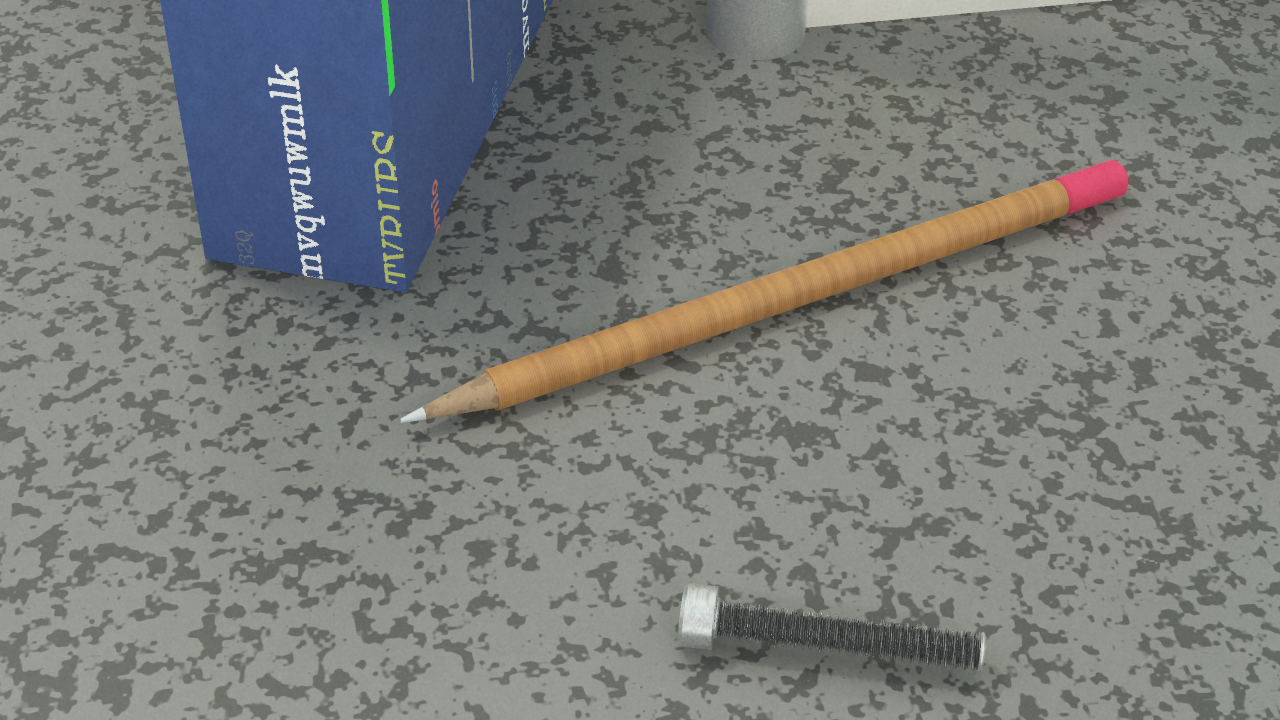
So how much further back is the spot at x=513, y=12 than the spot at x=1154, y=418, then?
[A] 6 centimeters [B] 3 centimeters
A
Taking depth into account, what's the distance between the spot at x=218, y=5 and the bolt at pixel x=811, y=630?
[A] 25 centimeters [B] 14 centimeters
B
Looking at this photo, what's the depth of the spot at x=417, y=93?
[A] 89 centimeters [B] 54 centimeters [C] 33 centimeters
C
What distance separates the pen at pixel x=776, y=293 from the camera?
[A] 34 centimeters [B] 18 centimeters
A
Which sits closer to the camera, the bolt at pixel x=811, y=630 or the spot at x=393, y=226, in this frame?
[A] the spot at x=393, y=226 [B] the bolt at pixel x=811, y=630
B
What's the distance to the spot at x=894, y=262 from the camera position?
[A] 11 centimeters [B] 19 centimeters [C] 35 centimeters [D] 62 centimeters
C
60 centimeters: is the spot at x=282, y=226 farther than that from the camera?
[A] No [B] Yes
A
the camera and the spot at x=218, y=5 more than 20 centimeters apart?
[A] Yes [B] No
A
